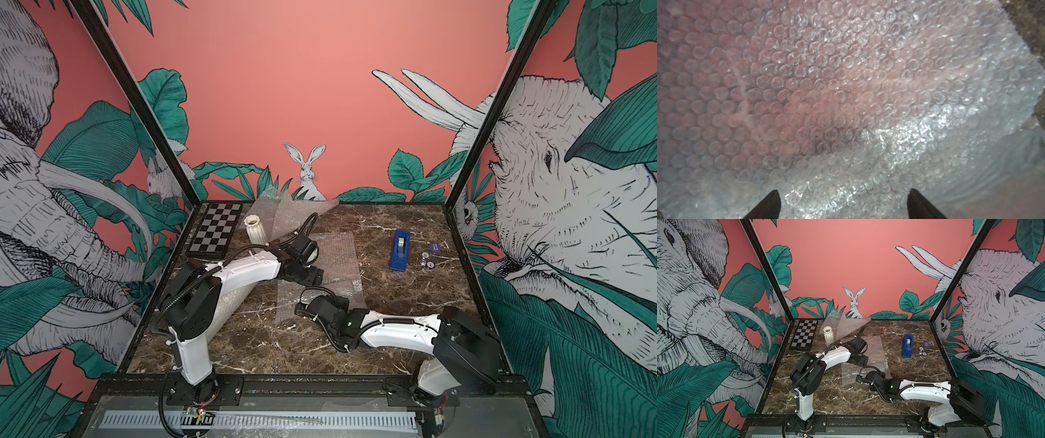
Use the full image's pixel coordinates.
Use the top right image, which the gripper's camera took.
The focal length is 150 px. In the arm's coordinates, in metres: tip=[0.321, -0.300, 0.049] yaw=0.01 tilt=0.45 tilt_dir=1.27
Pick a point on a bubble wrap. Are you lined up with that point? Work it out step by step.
Bubble wrap: pixel (818, 77)
Spot straight below the gripper: (837, 174)
Gap right in the image ~ -0.015 m
Gap up in the image ~ 0.077 m
Image right, in the arm's axes = (cos(yaw), sin(yaw)) = (cos(0.01), sin(0.01)) = (1.000, 0.010)
Image up, in the arm's axes = (-sin(yaw), cos(yaw)) = (-0.010, 1.000)
Move = gap right * image right + gap up * image up = -0.015 * (1.000, 0.010) + 0.077 * (-0.010, 1.000) = (-0.016, 0.077) m
Target = tip + move = (0.321, -0.300) + (-0.016, 0.077) = (0.305, -0.223) m
Length of the move = sqrt((-0.016)**2 + 0.077**2) = 0.079 m
Lined up (within 0.02 m)? 0.079 >= 0.02, so no
